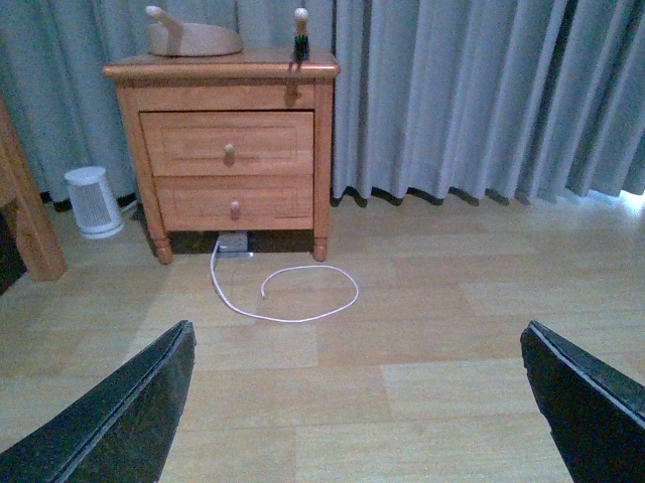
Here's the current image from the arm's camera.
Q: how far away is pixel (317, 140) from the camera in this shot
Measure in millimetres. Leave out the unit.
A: 916
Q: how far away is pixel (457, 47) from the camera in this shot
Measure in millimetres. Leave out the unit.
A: 1069
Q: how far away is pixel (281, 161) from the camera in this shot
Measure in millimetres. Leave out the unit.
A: 939
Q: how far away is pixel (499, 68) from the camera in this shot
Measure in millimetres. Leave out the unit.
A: 1129
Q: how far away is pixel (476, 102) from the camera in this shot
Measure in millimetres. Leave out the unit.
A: 1188
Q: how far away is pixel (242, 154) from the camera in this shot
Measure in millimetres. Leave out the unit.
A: 924
